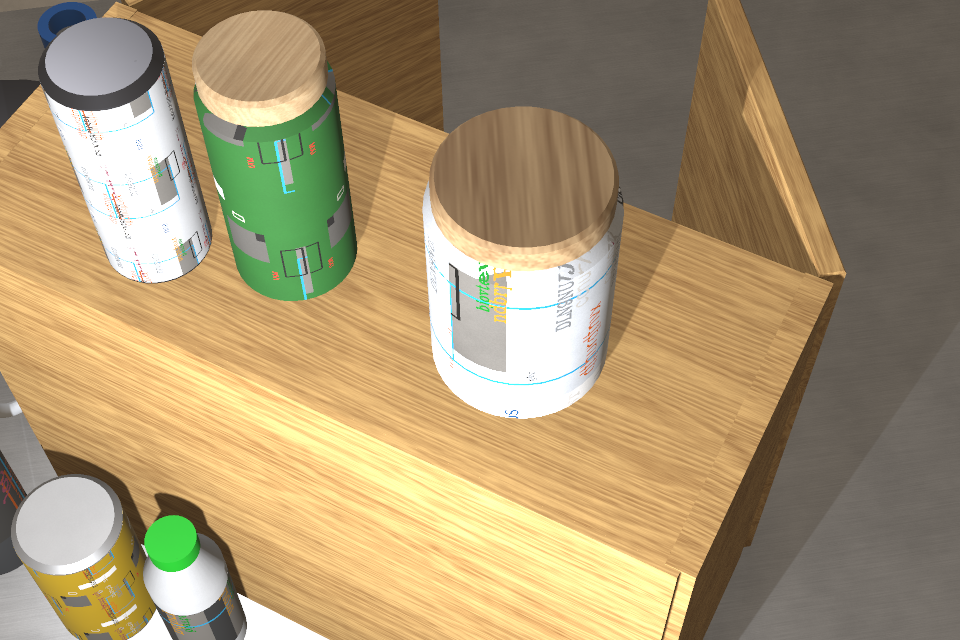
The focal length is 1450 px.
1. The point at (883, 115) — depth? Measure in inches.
The camera is separated from the point at (883, 115) by 46.8 inches.
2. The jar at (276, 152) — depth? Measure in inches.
The camera is separated from the jar at (276, 152) by 23.8 inches.
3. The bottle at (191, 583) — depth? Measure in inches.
The camera is separated from the bottle at (191, 583) by 33.4 inches.
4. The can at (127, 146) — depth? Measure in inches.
The camera is separated from the can at (127, 146) by 24.4 inches.
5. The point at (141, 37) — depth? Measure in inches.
The camera is separated from the point at (141, 37) by 24.2 inches.
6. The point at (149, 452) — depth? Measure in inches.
The camera is separated from the point at (149, 452) by 32.6 inches.
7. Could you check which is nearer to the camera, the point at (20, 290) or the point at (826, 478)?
Between the point at (20, 290) and the point at (826, 478), the one more in the foreground is the point at (20, 290).
